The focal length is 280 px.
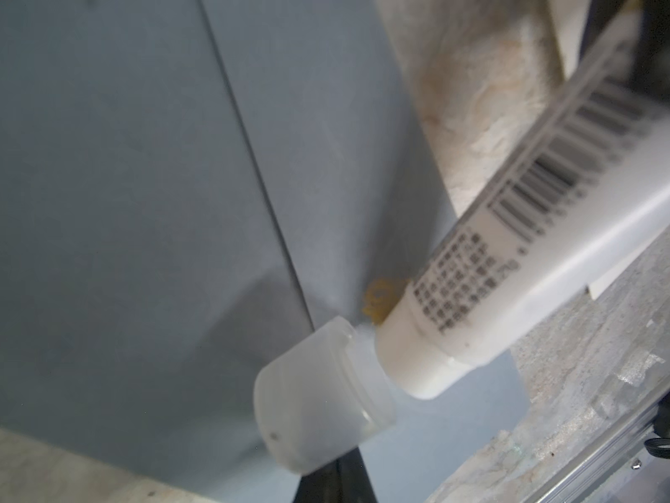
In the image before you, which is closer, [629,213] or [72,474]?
[629,213]

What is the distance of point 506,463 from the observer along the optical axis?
0.170 metres

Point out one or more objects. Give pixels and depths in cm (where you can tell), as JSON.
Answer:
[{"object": "yellowish blob", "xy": [379, 300], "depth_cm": 8.5}, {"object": "glue tube", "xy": [550, 226], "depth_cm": 4.5}, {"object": "translucent cap", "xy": [323, 405]}]

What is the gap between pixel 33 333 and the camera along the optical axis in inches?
2.13

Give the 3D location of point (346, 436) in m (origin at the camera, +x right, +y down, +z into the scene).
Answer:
(0.002, 0.038, 0.060)

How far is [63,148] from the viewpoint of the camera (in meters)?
0.048

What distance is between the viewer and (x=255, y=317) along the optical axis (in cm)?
7.1

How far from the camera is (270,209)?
2.52 inches

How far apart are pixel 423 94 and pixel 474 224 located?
0.111 feet

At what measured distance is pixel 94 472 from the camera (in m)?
0.069

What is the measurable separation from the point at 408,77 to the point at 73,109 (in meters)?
0.065

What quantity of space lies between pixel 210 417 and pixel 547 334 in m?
0.148

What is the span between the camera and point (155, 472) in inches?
2.97

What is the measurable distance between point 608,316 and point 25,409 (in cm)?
23.3

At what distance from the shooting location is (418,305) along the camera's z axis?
2.47 inches

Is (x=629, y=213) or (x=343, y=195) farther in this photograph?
(x=343, y=195)

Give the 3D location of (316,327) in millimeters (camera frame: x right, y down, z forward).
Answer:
(-5, 20, 79)
